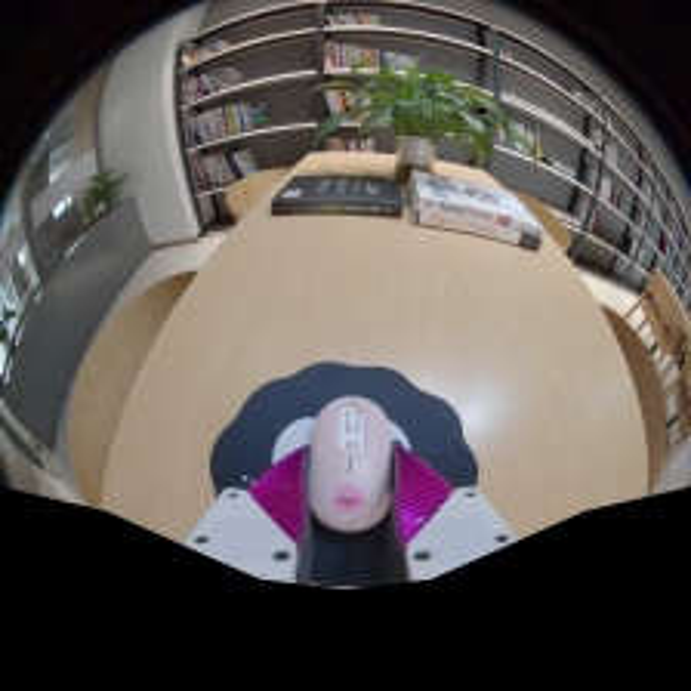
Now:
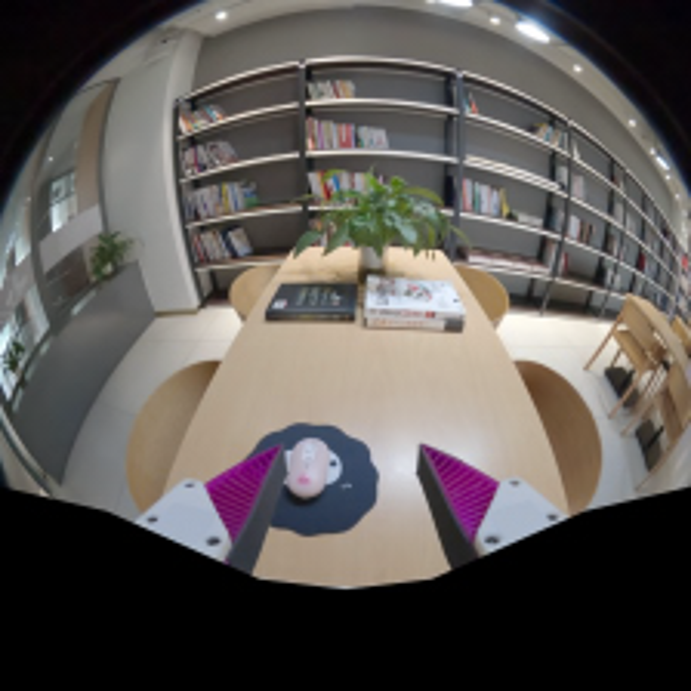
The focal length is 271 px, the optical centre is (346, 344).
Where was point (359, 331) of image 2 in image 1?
[409, 229]
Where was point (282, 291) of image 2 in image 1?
[295, 182]
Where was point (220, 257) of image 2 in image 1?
[223, 180]
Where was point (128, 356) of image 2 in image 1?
[122, 295]
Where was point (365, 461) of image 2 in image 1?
[455, 440]
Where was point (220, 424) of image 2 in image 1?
[185, 366]
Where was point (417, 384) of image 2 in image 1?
[508, 308]
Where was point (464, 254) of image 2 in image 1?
hidden
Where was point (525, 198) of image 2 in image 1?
[559, 149]
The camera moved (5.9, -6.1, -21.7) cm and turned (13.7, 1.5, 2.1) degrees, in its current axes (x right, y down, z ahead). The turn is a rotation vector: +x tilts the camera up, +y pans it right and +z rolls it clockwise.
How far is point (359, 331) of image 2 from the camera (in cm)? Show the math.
In image 1: (409, 229)
Lens distortion: too large to triangulate
Estimated depth ≈ 67.7 cm
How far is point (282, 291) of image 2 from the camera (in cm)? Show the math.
In image 1: (295, 182)
Lens distortion: too large to triangulate
Estimated depth ≈ 79.6 cm
